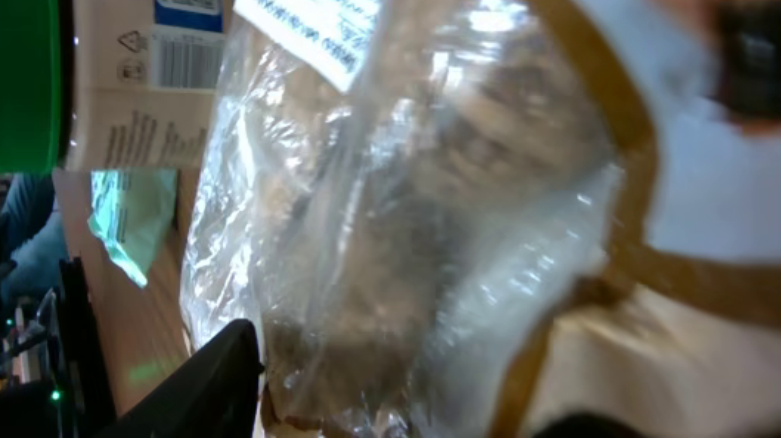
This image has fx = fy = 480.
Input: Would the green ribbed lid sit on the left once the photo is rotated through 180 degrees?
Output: No.
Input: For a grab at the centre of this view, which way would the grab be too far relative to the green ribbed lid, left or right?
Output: Right.
